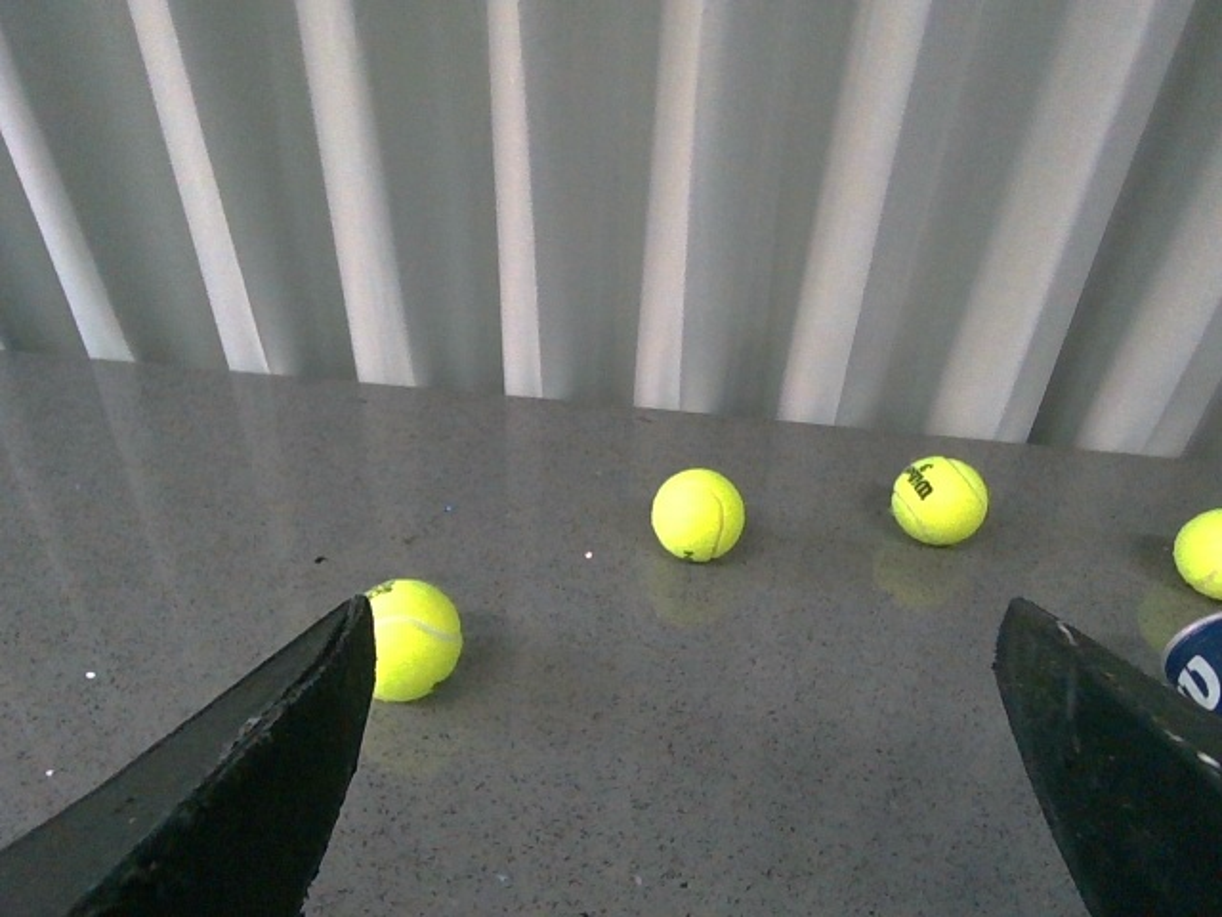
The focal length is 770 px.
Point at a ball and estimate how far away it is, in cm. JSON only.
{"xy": [697, 514], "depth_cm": 52.7}
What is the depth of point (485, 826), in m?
0.37
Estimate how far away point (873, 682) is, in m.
0.47
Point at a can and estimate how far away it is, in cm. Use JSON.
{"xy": [1194, 650], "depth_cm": 39.8}
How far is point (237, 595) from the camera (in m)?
0.50
